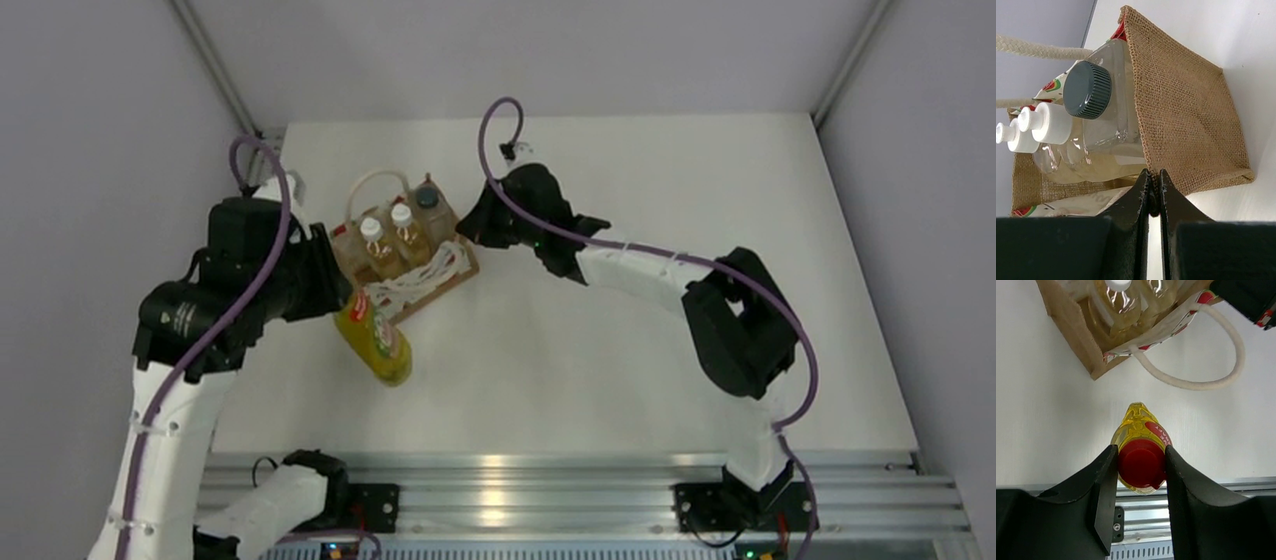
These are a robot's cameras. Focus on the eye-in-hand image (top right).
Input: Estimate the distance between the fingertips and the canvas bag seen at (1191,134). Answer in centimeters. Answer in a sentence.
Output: The distance from the fingertips to the canvas bag seen at (1191,134) is 4.5 centimeters.
